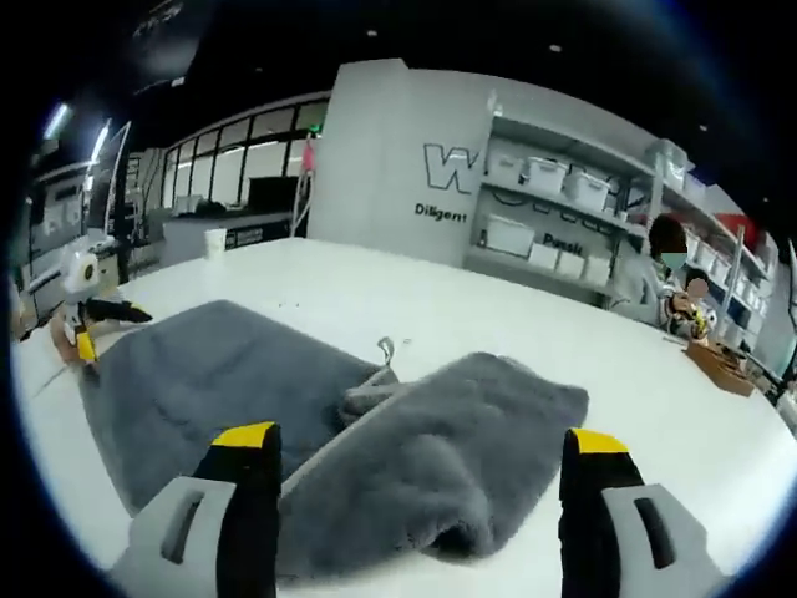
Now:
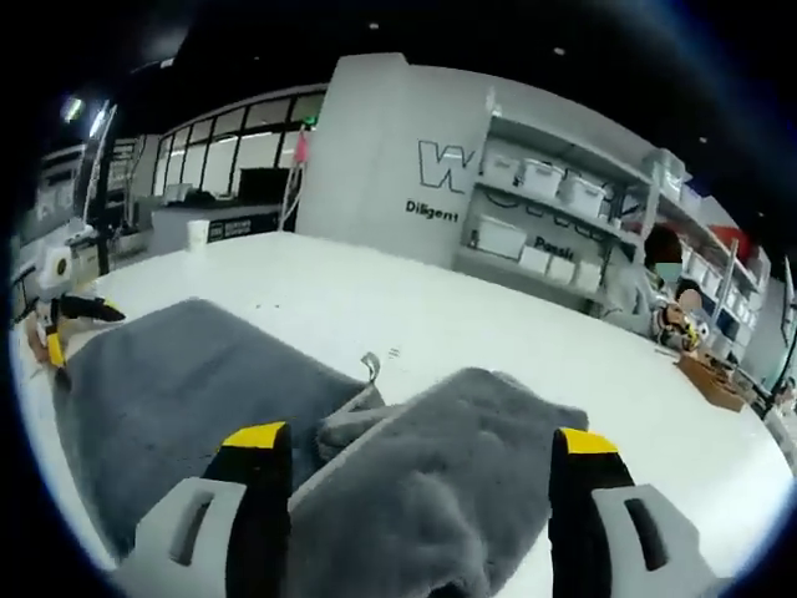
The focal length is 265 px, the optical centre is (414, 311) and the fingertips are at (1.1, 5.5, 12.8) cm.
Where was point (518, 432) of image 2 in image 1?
[521, 407]
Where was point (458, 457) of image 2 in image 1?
[463, 425]
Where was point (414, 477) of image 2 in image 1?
[422, 438]
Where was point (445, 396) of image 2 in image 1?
[452, 376]
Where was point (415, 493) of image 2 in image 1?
[423, 451]
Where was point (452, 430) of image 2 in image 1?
[458, 403]
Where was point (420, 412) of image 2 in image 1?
[429, 388]
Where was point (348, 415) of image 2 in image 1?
[366, 389]
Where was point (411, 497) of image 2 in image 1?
[420, 454]
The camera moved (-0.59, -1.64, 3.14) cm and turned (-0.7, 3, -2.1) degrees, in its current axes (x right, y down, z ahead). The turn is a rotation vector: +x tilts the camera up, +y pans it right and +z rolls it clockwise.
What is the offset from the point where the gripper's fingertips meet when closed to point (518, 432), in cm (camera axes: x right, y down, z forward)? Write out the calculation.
Match in image 1: (521, 407)
Lens distortion: too large to triangulate
Depth ≈ 22.5 cm
Right of the camera ≈ 10.2 cm
Down from the camera ≈ 11.9 cm
From the fingertips = (right, down, depth) − fingertips = (10.2, 11.9, 22.5) − (1.1, 5.5, 12.8) = (9.1, 6.4, 9.7) cm
Would closing now pinch that exact spot? no
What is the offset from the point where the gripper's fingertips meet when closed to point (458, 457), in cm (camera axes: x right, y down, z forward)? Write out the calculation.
Match in image 1: (463, 425)
Lens distortion: too large to triangulate
Depth ≈ 17.9 cm
Right of the camera ≈ 3.4 cm
Down from the camera ≈ 11.3 cm
From the fingertips = (right, down, depth) − fingertips = (3.4, 11.3, 17.9) − (1.1, 5.5, 12.8) = (2.3, 5.8, 5.1) cm
Would closing now pinch that exact spot? no
